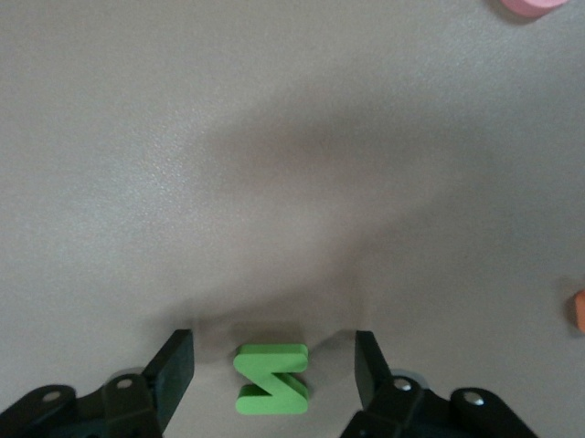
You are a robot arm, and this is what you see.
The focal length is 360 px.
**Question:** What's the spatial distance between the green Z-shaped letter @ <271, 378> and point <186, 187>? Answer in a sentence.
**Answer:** Taking depth into account, the green Z-shaped letter @ <271, 378> and point <186, 187> are 0.090 m apart.

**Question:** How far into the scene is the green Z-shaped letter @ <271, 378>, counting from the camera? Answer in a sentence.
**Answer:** The green Z-shaped letter @ <271, 378> sits 0.154 m from the camera.

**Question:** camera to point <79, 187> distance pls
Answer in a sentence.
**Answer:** Measured from the camera, point <79, 187> is 0.147 m away.

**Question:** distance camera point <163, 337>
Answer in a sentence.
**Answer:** Relative to the camera, point <163, 337> sits at a depth of 0.159 m.

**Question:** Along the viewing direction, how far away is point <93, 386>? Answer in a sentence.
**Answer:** Point <93, 386> lies at roughly 0.162 m from the camera.

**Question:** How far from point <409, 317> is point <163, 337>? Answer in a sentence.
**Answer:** From point <163, 337> to point <409, 317> it is 0.110 m.

